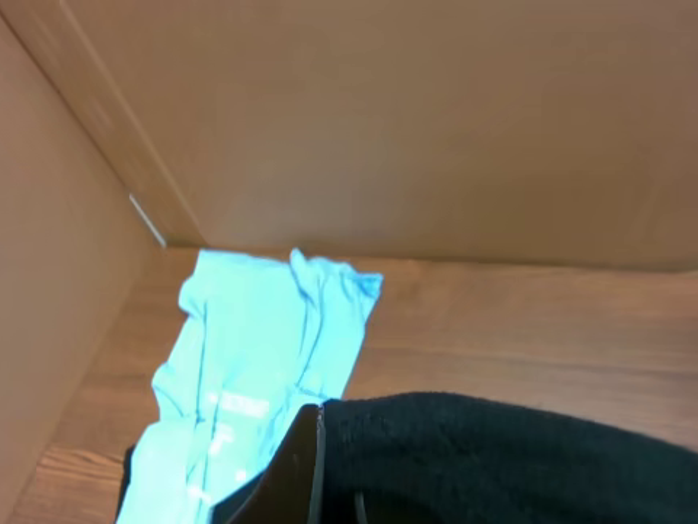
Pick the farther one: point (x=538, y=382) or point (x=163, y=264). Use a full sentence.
From the camera's viewpoint, the farther of point (x=538, y=382) and point (x=163, y=264) is point (x=163, y=264).
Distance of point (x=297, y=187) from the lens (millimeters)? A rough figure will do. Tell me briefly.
The z-distance from the camera to point (x=297, y=187) is 694 mm.
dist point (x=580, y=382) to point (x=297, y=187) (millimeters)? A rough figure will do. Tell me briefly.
The distance separating point (x=580, y=382) and point (x=297, y=187) is roughly 470 mm.
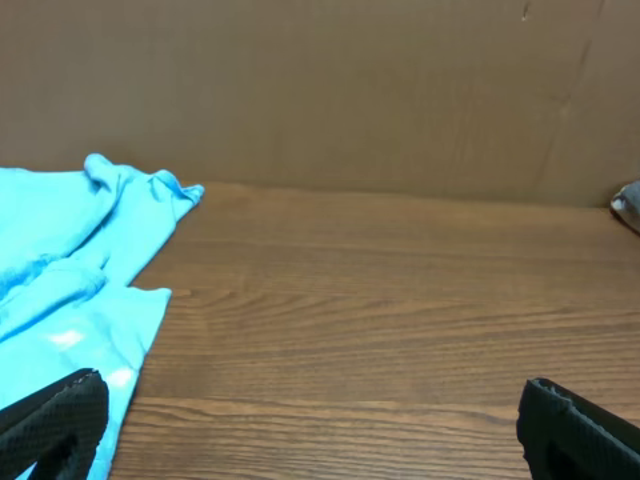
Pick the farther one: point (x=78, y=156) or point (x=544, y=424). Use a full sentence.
From the camera's viewpoint, the farther of point (x=78, y=156) and point (x=544, y=424) is point (x=78, y=156).
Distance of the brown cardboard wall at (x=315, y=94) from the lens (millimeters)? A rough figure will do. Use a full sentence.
The z-distance from the camera to the brown cardboard wall at (x=315, y=94) is 562 mm.
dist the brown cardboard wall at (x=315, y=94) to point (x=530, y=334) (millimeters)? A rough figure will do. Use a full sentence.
The distance separating the brown cardboard wall at (x=315, y=94) and point (x=530, y=334) is roughly 378 mm.
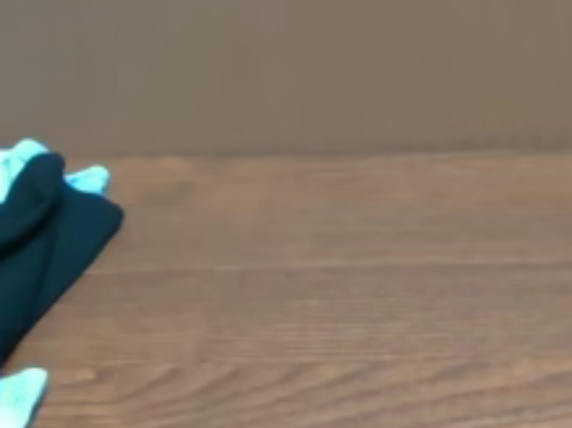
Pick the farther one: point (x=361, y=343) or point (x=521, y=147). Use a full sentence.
From the camera's viewpoint, the farther of point (x=361, y=343) and point (x=521, y=147) is point (x=521, y=147).
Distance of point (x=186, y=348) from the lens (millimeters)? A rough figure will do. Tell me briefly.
The z-distance from the camera to point (x=186, y=348) is 413 mm.
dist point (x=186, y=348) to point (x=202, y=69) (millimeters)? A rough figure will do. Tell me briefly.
The distance separating point (x=186, y=348) and point (x=202, y=69) is roughly 248 mm.
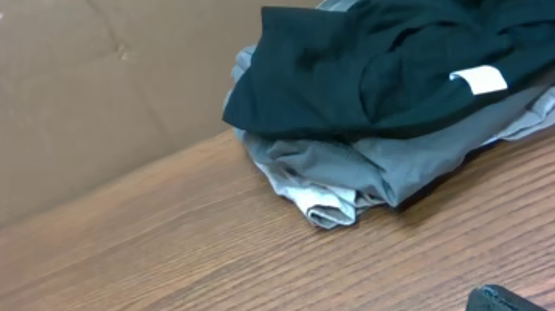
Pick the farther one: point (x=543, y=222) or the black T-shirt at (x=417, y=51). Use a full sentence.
From the camera's viewpoint, the farther of point (x=543, y=222) and the black T-shirt at (x=417, y=51) is the black T-shirt at (x=417, y=51).
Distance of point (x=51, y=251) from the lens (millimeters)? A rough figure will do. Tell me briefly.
The z-distance from the camera to point (x=51, y=251) is 551 mm.
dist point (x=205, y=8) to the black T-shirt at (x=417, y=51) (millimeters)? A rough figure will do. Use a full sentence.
The distance separating point (x=205, y=8) and the black T-shirt at (x=417, y=51) is roughly 283 mm.
